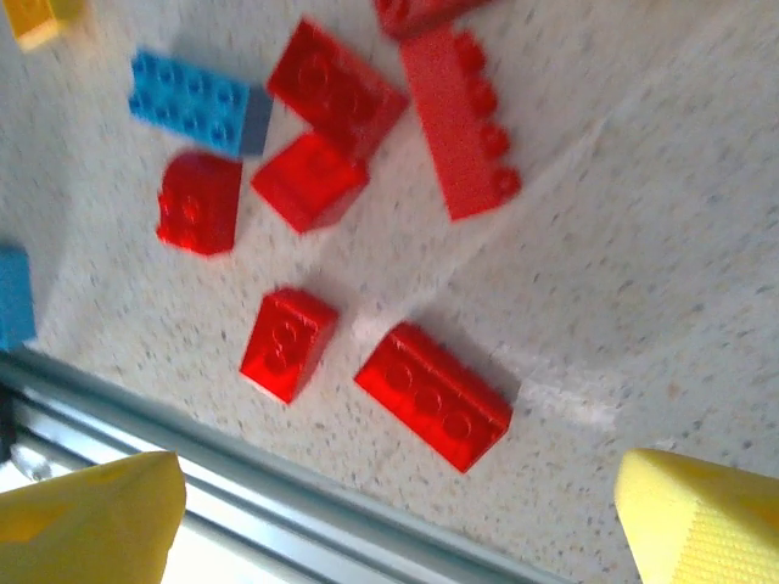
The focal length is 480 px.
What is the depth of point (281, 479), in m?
0.29
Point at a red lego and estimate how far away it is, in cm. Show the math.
Pixel: (436, 396)
Edges: (378, 346), (493, 444)
Span in pixels = √((493 − 378)² + (444 − 346)²) = 151 px
Actual span ≈ 6.3 cm
Depth = focal length × actual span / span in pixels = 480 × 6.3 / 151 = 20.0 cm
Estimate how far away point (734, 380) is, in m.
0.18
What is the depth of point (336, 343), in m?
0.24
